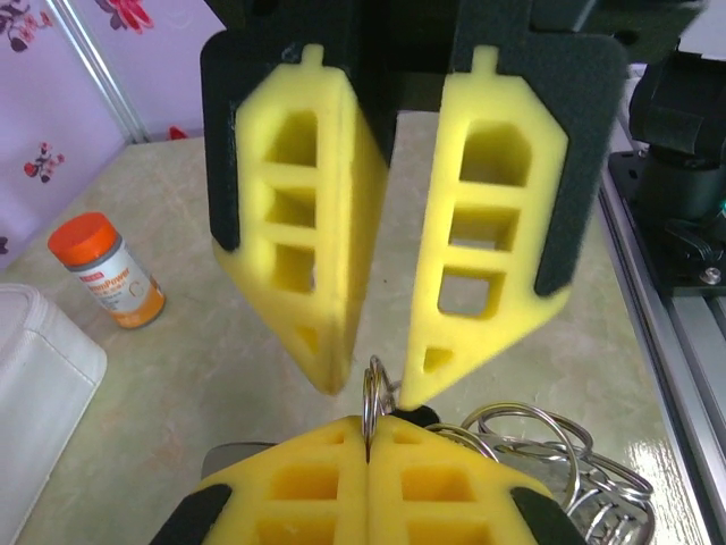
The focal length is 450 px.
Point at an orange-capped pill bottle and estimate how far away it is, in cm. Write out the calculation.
Position in the image: (86, 243)
Edge pixels: (67, 221), (154, 318)
Apparent size = sqrt((154 - 67)**2 + (318 - 221)**2) = 130 px
Actual size ~ 11.6 cm
Depth = focal length * actual size / apparent size = 450 * 11.6 / 130 = 40.2 cm
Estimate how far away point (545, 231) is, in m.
0.073
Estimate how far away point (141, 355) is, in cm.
41.2
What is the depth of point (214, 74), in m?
0.078
